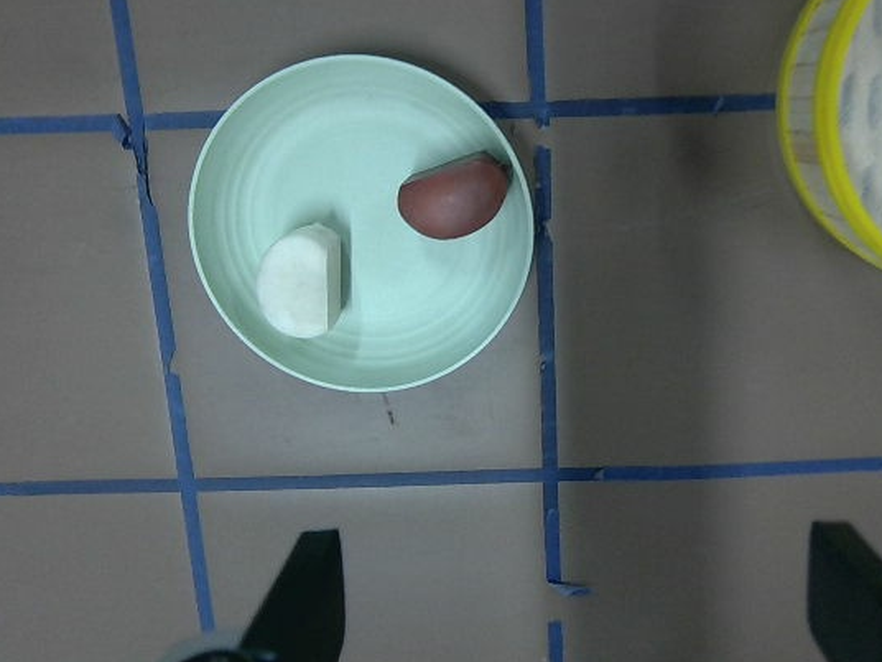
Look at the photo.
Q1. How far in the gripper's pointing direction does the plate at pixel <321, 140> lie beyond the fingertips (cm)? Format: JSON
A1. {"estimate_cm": 30.1}

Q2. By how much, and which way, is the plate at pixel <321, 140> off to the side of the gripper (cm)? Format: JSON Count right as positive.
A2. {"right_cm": -12.6}

